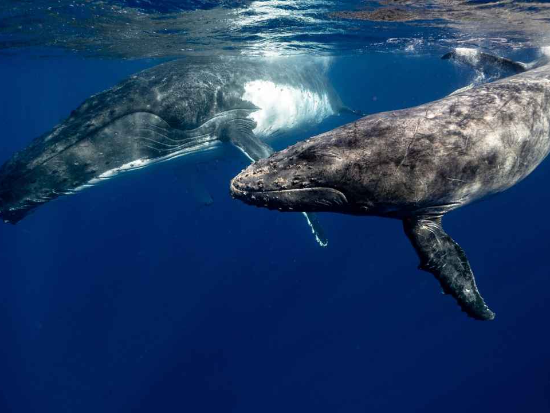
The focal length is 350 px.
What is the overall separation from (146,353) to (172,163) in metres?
21.2

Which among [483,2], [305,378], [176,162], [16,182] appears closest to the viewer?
[16,182]

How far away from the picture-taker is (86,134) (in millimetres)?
6969

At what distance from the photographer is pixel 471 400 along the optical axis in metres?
26.0

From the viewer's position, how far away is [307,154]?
3315mm

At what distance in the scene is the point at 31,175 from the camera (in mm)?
6443

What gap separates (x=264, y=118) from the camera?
10572 millimetres

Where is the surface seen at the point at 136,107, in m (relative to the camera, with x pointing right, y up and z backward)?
(-2.91, 2.08, -7.55)

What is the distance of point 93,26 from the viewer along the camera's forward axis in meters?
16.8

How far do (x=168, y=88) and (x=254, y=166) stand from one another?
5580 mm

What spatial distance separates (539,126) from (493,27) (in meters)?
16.4

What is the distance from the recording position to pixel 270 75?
11.3 metres

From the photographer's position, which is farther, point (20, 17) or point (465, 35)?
point (465, 35)

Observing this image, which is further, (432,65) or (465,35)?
(432,65)

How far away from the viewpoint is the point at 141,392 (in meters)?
24.3

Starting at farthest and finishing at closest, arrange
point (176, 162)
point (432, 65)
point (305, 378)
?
point (432, 65)
point (305, 378)
point (176, 162)

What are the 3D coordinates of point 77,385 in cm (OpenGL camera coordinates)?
(-1390, -1261, -2548)

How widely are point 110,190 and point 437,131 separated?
9250mm

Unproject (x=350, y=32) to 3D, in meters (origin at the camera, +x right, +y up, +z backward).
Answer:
(4.11, 9.44, -19.04)

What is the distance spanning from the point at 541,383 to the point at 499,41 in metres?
24.2

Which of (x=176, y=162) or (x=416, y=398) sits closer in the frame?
(x=176, y=162)

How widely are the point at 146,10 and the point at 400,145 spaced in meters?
14.1

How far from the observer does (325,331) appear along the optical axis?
25045mm
